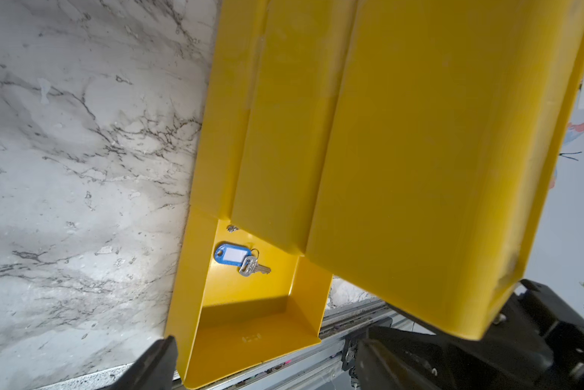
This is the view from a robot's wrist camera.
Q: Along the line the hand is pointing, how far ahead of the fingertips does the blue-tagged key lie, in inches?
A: 6.5 inches
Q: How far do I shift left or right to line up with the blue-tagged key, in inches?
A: left by 1.5 inches
